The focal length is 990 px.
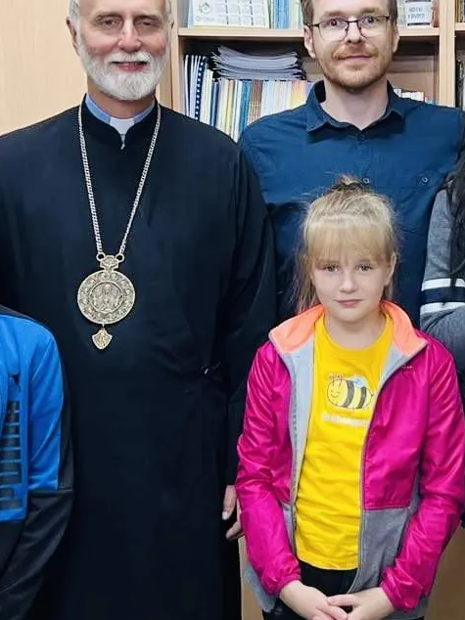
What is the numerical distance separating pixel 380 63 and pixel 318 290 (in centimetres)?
53

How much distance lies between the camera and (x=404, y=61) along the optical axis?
3008 millimetres

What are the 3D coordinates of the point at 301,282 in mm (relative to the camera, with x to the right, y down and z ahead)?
(133, -55, 1901)

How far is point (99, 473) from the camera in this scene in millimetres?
1744

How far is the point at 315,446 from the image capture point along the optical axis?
5.54 feet

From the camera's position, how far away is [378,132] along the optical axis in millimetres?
2002

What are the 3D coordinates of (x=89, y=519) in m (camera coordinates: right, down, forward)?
(-0.24, 0.35, 1.75)

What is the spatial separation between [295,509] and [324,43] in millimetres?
878

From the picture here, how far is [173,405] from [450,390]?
1.57 feet

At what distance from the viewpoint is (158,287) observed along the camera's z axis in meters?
1.73

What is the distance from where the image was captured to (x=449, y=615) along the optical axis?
2.77 metres

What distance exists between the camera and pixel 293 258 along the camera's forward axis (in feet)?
6.57

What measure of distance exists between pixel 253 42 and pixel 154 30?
4.47 ft

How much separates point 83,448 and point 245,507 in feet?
0.95

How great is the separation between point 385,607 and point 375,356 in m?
0.41

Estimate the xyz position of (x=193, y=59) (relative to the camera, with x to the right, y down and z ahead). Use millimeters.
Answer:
(-113, -742, 2924)

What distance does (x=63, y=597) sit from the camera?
5.79 feet

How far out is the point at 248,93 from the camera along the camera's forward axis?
114 inches
